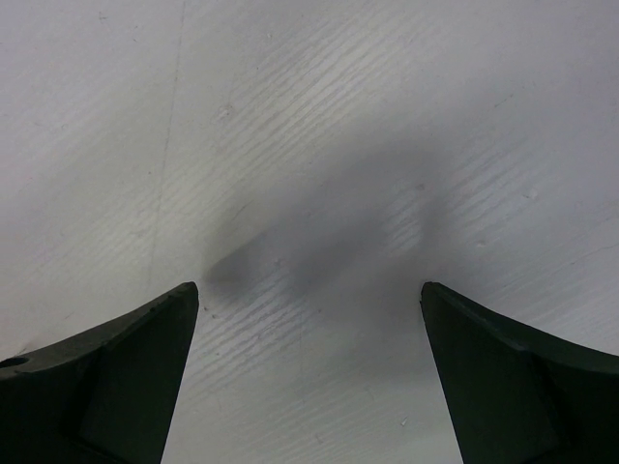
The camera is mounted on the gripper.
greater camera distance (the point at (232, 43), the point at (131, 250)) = the point at (131, 250)
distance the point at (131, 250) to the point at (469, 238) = 5.2 inches
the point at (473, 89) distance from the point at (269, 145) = 2.8 inches
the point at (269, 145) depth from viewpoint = 5.4 inches
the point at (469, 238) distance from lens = 5.5 inches
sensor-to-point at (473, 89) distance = 4.9 inches
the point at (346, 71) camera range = 5.0 inches
